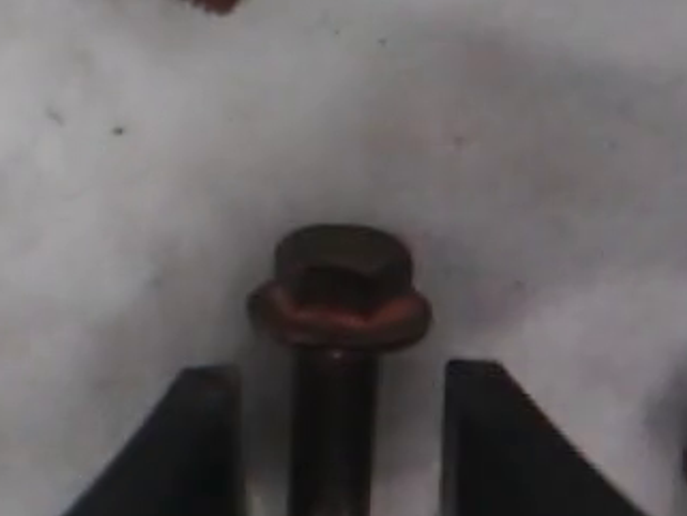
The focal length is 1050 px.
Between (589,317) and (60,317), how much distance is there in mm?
66

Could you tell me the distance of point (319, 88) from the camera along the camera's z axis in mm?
123

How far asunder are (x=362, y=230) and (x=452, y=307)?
0.017m

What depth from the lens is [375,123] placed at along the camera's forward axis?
0.411ft

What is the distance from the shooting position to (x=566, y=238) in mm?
133

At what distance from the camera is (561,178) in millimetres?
131

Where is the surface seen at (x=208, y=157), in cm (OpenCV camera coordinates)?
(-1.6, -1.2, 12.4)

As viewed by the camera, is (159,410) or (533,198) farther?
(533,198)

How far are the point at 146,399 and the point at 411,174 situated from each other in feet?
0.139

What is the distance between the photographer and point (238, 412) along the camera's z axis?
0.376 feet

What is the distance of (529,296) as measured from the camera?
0.135 metres

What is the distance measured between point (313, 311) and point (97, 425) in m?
0.035

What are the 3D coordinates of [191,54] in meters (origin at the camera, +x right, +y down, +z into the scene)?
(-0.018, -0.023, 0.120)

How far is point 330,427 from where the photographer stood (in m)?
0.120

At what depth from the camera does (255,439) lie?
5.25 inches

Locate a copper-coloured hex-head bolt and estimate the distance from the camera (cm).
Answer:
(343,283), 11.4 cm

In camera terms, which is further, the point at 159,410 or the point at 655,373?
the point at 655,373
